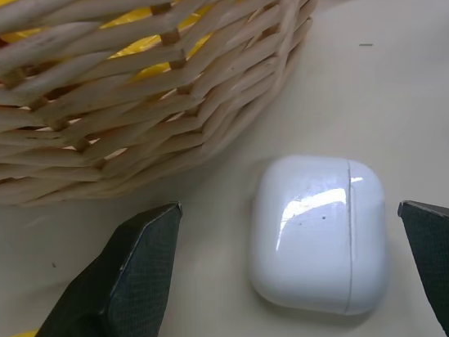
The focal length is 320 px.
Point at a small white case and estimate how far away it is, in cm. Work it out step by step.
Location: (320, 233)
Opposite edges: (315, 310), (324, 157)
Size in pixels = √((324 - 315)² + (310 - 157)²) = 153 px
Real size ≈ 5.2 cm
Distance from the camera = focal length × real size / size in pixels = 320 × 5.2 / 153 = 10.9 cm
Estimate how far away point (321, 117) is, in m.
0.143
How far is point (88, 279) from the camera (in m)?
0.061
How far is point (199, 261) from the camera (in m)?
0.113
